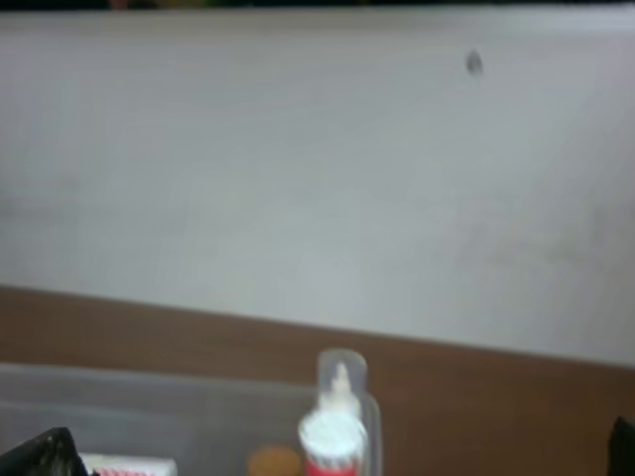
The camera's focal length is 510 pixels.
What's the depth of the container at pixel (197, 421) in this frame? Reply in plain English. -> Its depth is about 38.6 cm.
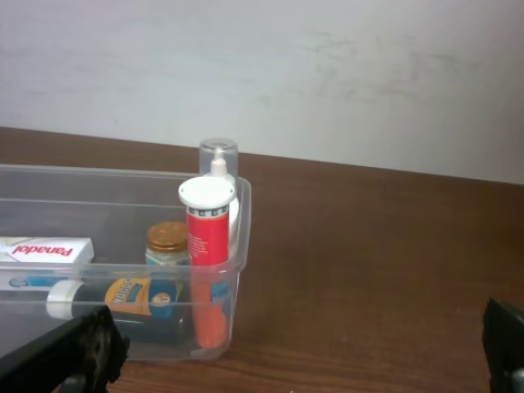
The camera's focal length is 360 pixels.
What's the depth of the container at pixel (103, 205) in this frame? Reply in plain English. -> Its depth is about 33.1 cm.
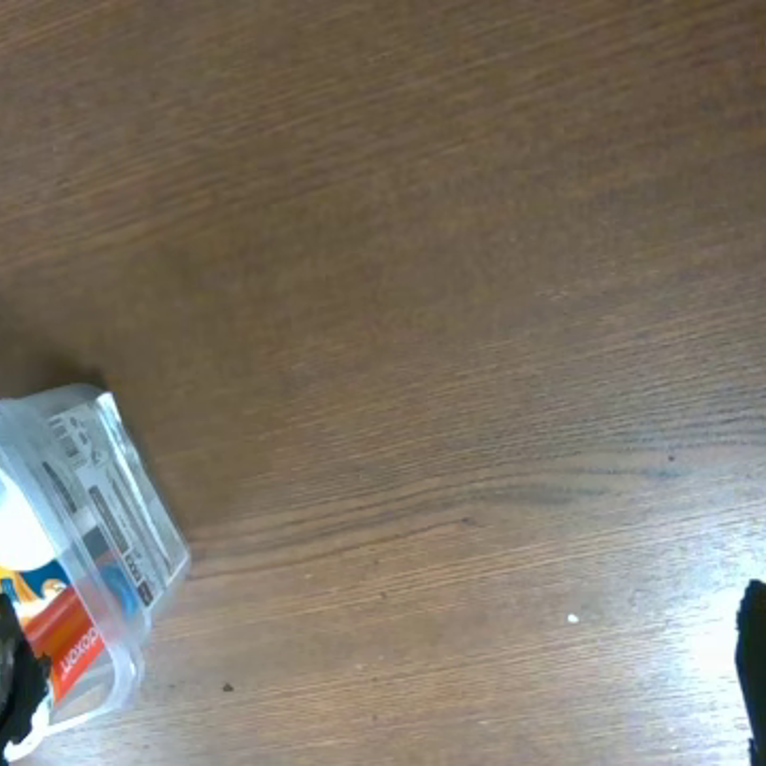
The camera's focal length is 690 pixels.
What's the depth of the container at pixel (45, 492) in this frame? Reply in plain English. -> Its depth is about 25.4 cm.
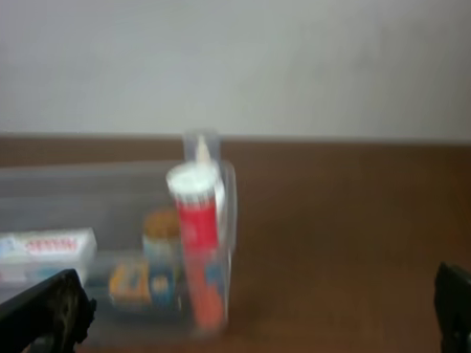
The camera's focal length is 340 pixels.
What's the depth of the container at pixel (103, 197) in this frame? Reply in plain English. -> Its depth is about 34.5 cm.
